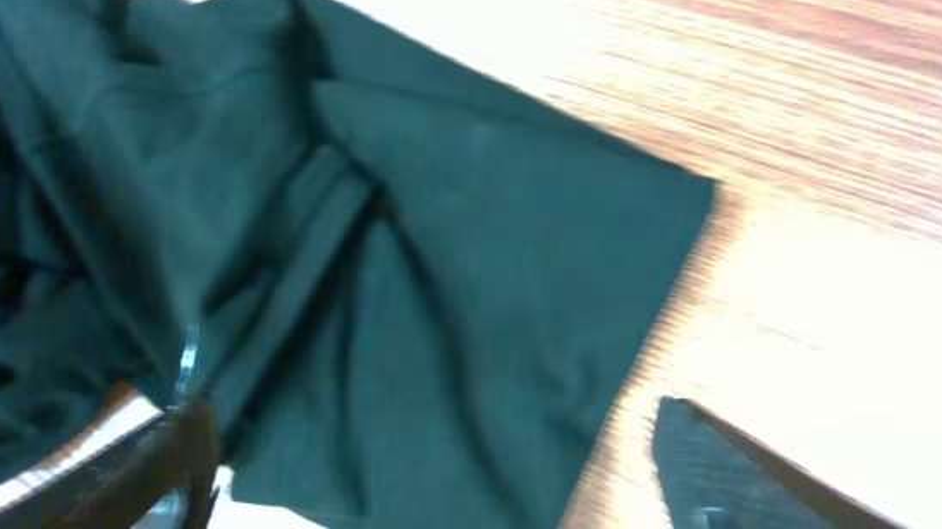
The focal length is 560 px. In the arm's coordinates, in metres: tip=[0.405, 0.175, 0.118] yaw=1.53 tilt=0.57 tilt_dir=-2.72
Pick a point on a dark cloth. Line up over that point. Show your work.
Dark cloth: pixel (219, 167)
Going straight down, the gripper lands at: (538, 331)
Gap right in the image ≈ -0.124 m
Gap up in the image ≈ 0.064 m
Image right, in the arm's axes = (cos(yaw), sin(yaw)) = (cos(1.53), sin(1.53)) = (0.041, 0.999)
Image up, in the arm's axes = (-sin(yaw), cos(yaw)) = (-0.999, 0.041)
Move = gap right × image right + gap up × image up = -0.124 × (0.041, 0.999) + 0.064 × (-0.999, 0.041) = (-0.069, -0.121) m
Goal = tip + move = (0.405, 0.175) + (-0.069, -0.121) = (0.336, 0.054) m
Distance to move = √((-0.069)² + (-0.121)²) = 0.139 m
Lined up already (within 0.02 m)? 0.139 ≥ 0.02, so no
